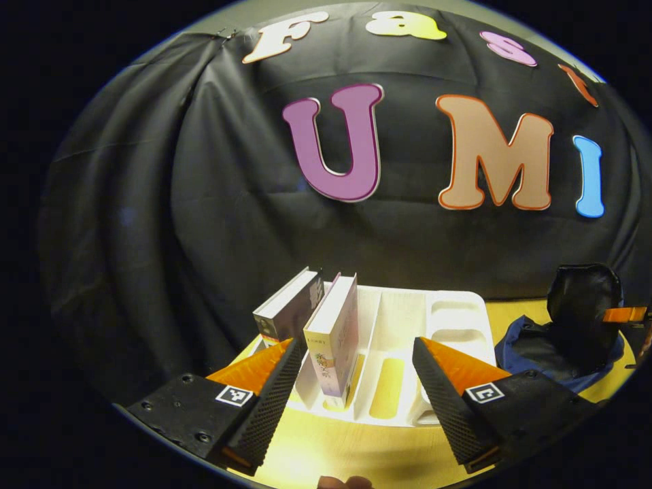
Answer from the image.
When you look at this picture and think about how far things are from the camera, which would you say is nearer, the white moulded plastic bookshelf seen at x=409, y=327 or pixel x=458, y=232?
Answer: The white moulded plastic bookshelf seen at x=409, y=327.
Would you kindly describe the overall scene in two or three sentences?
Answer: A wide-angle view shows two dark gripper jaws with orange parts and square markers, positioned above a pale yellow surface. Between and beyond them are books in a white moulded rack, with a dark blue and black item to the right. A black cloth hung behind carries large, colourful letters.
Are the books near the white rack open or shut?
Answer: Shut.
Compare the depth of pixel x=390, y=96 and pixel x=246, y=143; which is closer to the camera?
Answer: Pixel x=390, y=96.
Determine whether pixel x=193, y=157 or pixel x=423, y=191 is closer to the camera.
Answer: Pixel x=423, y=191.
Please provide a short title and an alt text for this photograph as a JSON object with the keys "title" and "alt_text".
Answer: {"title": "Gripper Before a Book Rack", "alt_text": "A fisheye view past two black and orange gripper jaws towards books in a white plastic rack, with colourful letters on a black cloth behind."}
